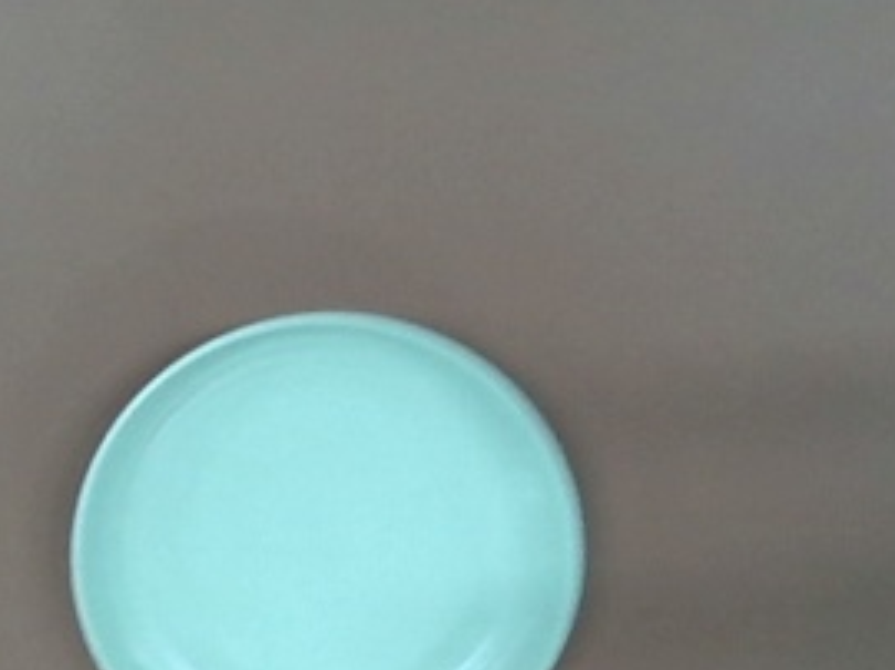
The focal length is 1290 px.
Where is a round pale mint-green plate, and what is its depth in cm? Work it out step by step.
Location: (323, 538)
Opposite edges: (74, 553), (581, 553)
Apparent size = 581 - 74 = 507 px
Actual size ~ 19.8 cm
Distance from the camera = focal length * actual size / apparent size = 1290 * 19.8 / 507 = 50.4 cm
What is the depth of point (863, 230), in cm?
49.2
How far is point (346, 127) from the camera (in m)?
0.478
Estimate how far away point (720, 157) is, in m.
0.483
